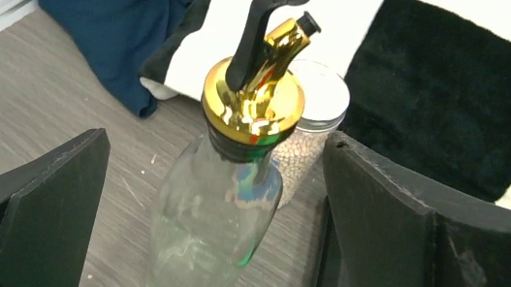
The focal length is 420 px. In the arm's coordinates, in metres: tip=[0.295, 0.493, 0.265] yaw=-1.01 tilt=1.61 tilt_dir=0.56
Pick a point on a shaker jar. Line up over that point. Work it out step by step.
Shaker jar: pixel (298, 152)
Going straight down, the gripper lands at: (211, 140)
Gap right in the picture ≈ 0.081 m
Gap up in the picture ≈ 0.090 m (measured parallel to the ground, though from here the point appears below the landing spot)
Picture right, in the arm's axes = (cos(yaw), sin(yaw)) = (cos(-1.01), sin(-1.01)) = (0.532, -0.847)
Picture up, in the arm's axes = (-sin(yaw), cos(yaw)) = (0.847, 0.532)
Move = gap right * picture right + gap up * picture up = 0.081 * (0.532, -0.847) + 0.090 * (0.847, 0.532) = (0.119, -0.021) m
Goal = tip + move = (0.295, 0.493) + (0.119, -0.021) = (0.414, 0.472) m
Distance to move = sqrt(0.119^2 + (-0.021)^2) = 0.121 m
Lined up before the move (within 0.02 m)? 0.121 >= 0.02, so no
